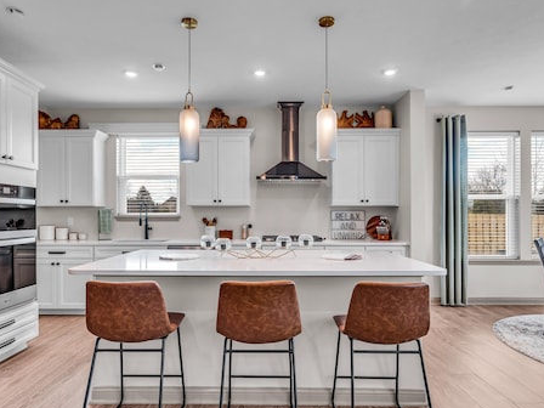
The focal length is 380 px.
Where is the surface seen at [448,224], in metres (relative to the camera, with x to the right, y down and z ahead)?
(2.38, 0.28, 5.12)

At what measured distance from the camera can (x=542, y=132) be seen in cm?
544

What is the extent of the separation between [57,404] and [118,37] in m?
2.84

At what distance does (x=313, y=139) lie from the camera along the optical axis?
536cm

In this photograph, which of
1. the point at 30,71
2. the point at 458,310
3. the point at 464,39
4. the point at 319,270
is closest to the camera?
the point at 319,270

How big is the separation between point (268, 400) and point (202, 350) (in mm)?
543

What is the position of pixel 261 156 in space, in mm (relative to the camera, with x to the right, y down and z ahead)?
(-146, -668, 5338)

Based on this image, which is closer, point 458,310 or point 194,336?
point 194,336

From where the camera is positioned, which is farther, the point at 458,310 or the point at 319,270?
the point at 458,310

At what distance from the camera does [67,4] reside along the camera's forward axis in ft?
8.85

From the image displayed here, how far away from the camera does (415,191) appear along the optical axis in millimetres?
4674

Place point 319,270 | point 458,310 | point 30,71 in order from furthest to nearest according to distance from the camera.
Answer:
point 458,310 > point 30,71 > point 319,270

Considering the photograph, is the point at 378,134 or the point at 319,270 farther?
the point at 378,134

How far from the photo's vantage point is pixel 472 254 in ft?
17.7

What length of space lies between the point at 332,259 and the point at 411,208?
92.8 inches

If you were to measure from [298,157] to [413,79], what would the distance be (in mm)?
1649

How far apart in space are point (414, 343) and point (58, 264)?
4079 millimetres

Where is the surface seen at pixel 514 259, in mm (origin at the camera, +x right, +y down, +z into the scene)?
(3418, 787, 5352)

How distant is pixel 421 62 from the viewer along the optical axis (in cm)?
383

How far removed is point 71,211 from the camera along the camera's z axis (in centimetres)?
521

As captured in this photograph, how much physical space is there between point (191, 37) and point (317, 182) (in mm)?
2680

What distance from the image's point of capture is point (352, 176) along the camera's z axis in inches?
199

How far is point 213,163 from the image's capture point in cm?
501
